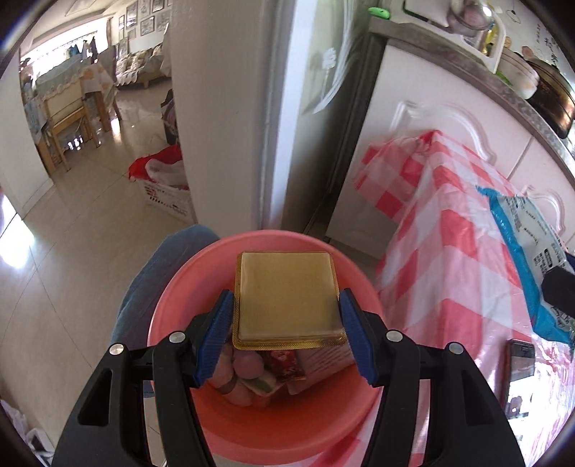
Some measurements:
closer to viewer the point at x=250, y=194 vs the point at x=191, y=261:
The point at x=191, y=261.
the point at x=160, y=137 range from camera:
1241 mm.
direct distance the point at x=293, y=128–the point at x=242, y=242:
150 mm.
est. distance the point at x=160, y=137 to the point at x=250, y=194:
1412 mm.
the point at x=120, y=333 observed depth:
164 mm.
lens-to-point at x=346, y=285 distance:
228 mm.
